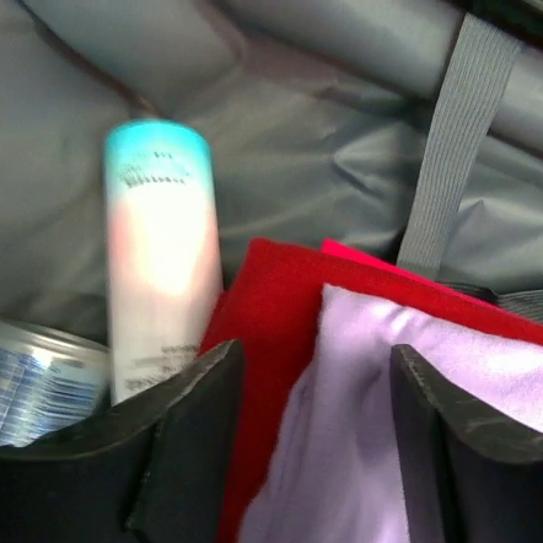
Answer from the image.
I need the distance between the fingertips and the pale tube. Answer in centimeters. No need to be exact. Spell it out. Eight centimetres
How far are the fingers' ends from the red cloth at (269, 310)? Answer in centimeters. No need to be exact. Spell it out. Two centimetres
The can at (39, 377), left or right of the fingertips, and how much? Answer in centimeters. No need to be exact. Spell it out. Ten centimetres to the left
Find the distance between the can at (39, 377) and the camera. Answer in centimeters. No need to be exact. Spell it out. Seventeen centimetres
